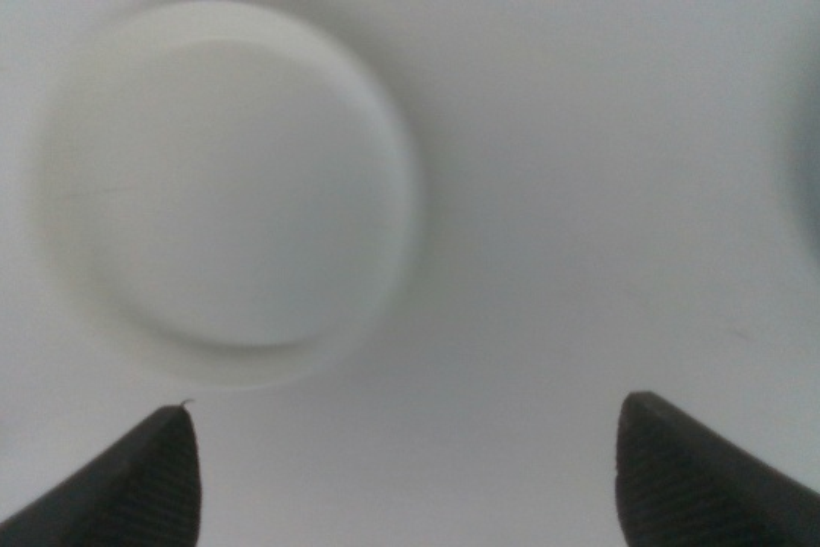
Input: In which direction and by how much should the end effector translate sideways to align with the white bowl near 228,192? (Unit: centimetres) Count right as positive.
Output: -8.2
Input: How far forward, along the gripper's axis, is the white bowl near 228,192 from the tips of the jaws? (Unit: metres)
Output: 0.236
